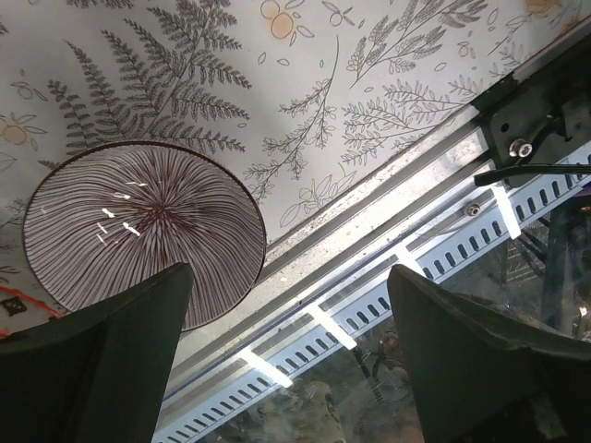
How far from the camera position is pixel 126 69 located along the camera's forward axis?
0.617ft

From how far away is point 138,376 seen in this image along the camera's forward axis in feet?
0.324

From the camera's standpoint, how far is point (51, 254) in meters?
0.175

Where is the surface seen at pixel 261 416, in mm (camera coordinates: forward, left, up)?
(356, 36, -190)

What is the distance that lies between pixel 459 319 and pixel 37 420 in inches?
3.56

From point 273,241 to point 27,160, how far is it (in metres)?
0.156

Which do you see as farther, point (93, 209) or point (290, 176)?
point (290, 176)

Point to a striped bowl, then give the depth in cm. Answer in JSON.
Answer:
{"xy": [138, 232], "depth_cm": 21.9}

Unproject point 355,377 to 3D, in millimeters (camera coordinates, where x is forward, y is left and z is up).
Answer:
(355, -57, -149)

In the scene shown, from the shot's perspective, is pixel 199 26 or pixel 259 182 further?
pixel 259 182

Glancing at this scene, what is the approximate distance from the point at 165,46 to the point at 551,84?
0.241 meters

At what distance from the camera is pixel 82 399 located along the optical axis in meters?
0.073

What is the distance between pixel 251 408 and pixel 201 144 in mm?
262

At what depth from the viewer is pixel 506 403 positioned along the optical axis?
0.067 meters

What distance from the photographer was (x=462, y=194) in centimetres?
27.2

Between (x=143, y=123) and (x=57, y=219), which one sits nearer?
(x=57, y=219)

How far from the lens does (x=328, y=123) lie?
225 mm

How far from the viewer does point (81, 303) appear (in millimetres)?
190
